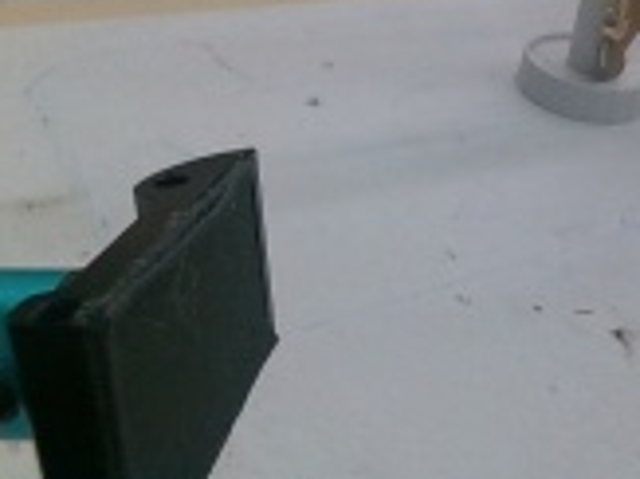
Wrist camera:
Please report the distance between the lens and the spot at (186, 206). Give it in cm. That's 9.2 centimetres.
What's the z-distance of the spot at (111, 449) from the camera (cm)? 7.6 centimetres.
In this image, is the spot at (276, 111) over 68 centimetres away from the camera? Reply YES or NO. NO.
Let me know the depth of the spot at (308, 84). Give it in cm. The camera is 34.7 centimetres from the spot at (308, 84).
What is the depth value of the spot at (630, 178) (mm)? That's 301 millimetres.
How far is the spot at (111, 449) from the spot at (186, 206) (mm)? Somewhere around 26 millimetres.
